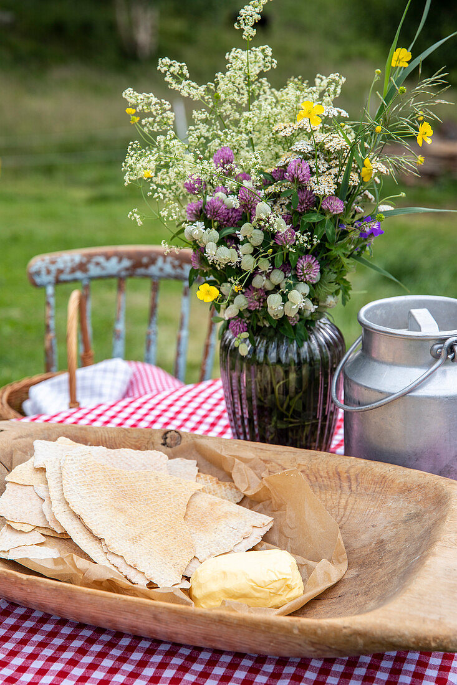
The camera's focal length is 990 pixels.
Between the crispbread seen at (x=133, y=514) and the wooden chair seen at (x=121, y=271), the distance is 3 feet.
The z-distance from the camera to the butter block is 4 feet.
When the wooden chair and the spot at (x=447, y=586) are compared by distance to the camera, the closer is the spot at (x=447, y=586).
Out of the glass vase seen at (x=283, y=387) and the checkered napkin seen at (x=86, y=388), closest to the camera is the glass vase.
From the checkered napkin seen at (x=86, y=388) to the butter block seen at (x=247, y=580) it is 3 feet.
The estimated depth of the crispbread seen at (x=133, y=514) from the camera is 4 feet.
